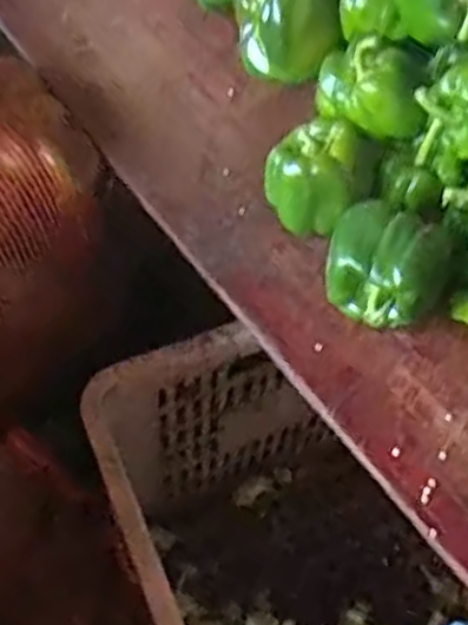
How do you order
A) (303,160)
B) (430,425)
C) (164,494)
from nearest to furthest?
(430,425) < (303,160) < (164,494)

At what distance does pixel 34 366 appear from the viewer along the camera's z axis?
670mm

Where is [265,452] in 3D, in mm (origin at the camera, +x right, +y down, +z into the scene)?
(34, 148, 860)

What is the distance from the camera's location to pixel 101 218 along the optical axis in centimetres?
69.4

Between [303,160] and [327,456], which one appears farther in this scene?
[327,456]

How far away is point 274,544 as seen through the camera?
2.767ft

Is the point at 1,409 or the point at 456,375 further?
the point at 1,409

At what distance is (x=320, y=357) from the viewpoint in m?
0.579

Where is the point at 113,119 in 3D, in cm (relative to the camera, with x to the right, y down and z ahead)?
(-10.3, -16.4, 71.3)

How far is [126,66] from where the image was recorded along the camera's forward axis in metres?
0.756

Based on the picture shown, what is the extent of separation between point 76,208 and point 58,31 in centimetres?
20.3

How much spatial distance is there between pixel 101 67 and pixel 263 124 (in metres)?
0.158

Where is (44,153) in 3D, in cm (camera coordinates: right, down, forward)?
(-15.3, -12.7, 67.2)

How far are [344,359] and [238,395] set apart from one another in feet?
0.610

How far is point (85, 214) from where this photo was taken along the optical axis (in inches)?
26.97

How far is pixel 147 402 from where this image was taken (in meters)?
0.673

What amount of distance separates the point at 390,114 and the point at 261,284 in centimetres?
16.0

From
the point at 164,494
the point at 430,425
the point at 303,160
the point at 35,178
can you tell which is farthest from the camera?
the point at 164,494

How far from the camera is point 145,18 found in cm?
80.4

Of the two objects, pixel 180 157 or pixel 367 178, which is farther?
pixel 180 157

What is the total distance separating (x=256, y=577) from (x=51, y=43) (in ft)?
1.815

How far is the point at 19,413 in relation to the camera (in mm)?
665

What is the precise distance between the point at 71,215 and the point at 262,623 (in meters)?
0.417
